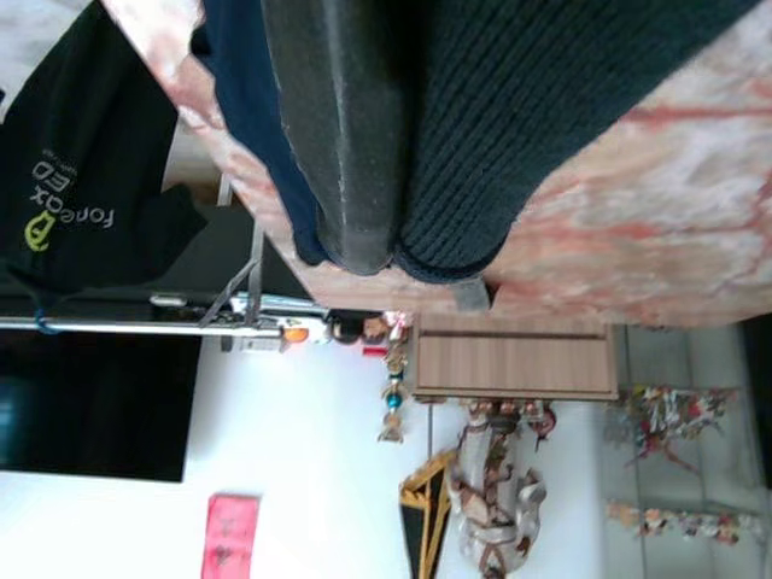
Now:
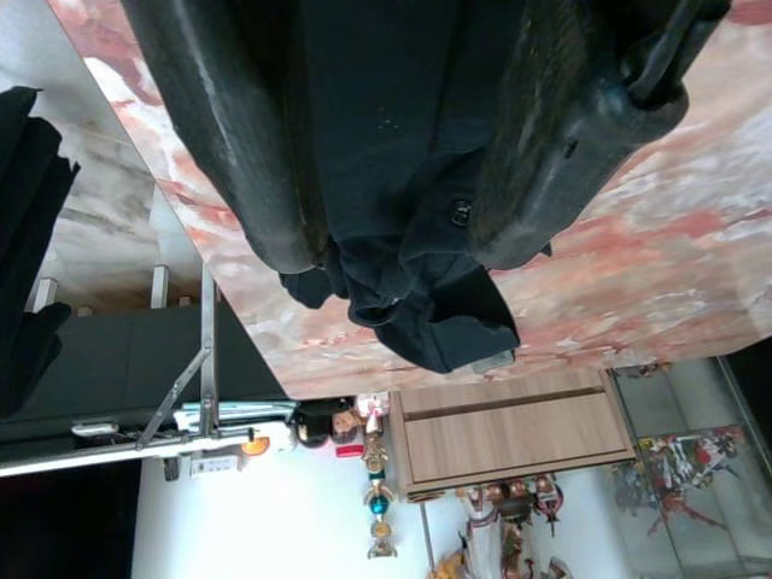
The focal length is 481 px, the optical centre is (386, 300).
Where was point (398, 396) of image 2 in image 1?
[418, 315]
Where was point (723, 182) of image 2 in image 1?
[642, 208]
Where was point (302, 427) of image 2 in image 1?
[337, 325]
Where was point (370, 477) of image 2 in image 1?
[390, 376]
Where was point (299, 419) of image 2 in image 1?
[335, 318]
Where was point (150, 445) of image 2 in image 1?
[208, 326]
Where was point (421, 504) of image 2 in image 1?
[429, 405]
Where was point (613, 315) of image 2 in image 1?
[584, 283]
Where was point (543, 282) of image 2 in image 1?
[515, 253]
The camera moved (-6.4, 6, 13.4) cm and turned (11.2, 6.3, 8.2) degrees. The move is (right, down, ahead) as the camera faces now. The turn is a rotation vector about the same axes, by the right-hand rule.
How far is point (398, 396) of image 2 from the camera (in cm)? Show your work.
Match in image 1: (418, 315)
Lens distortion: small
Corrected for the turn = (418, 315) rotated by (-11.2, -6.3, -8.2) degrees = (374, 410)
Parallax in x = 374 - 398 = -24 px
Pixels from centre = 374 - 386 = -12 px
Depth = (focal length · move right - pixels from centre · move ahead) / parallax = (481 · (-6.4) - (-12) · 13.4) / (-24) = (-3078.4 - (-160.8)) / (-24) = -2917.6 / (-24) = 121.6 cm
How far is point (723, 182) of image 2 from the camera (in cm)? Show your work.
Match in image 1: (642, 208)
Lens distortion: small
Corrected for the turn = (642, 208) rotated by (-11.2, -6.3, -8.2) degrees = (565, 276)
Parallax in x = 565 - 723 = -158 px
Pixels from centre = 565 - 386 = 179 px
Depth = (focal length · move right - pixels from centre · move ahead) / parallax = (481 · (-6.4) - 179 · 13.4) / (-158) = (-3078.4 - 2398.6) / (-158) = -5477 / (-158) = 34.7 cm
